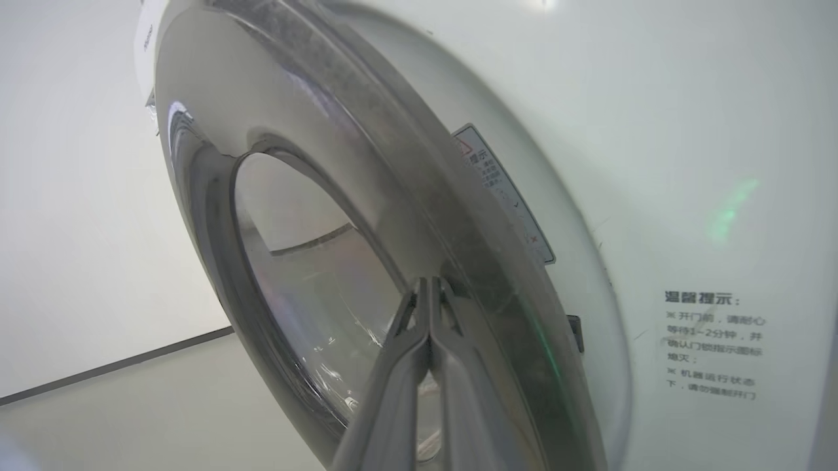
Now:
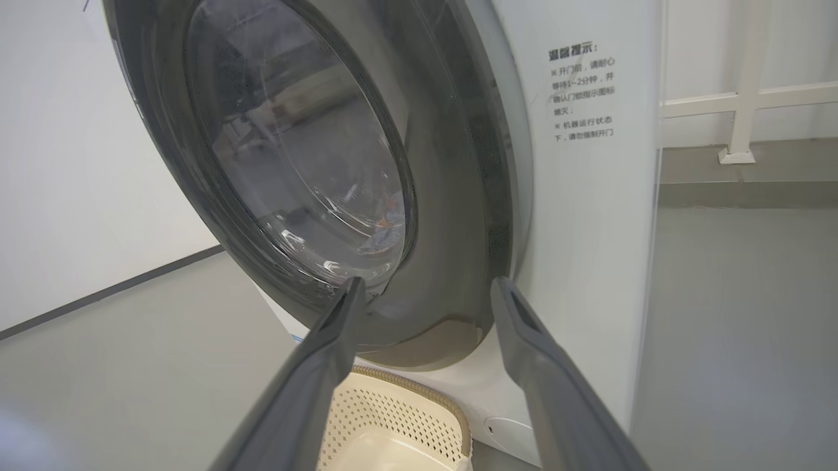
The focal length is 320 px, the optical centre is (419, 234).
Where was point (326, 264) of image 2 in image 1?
[347, 401]
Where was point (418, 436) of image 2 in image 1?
out of view
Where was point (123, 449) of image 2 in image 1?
out of view
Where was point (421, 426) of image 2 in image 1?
out of view
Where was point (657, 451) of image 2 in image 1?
out of view
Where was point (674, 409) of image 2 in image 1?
out of view
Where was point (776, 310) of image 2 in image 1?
out of view
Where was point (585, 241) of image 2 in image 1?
out of view
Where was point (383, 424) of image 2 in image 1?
out of view
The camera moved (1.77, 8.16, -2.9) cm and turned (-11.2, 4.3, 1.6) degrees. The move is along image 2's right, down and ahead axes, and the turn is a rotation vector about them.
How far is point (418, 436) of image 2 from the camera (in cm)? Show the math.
Match in image 1: out of view, so can't triangulate
Depth by eye ≈ 47.0 cm
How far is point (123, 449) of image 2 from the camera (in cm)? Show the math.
Match in image 1: out of view, so can't triangulate
Depth by eye ≈ 65.5 cm
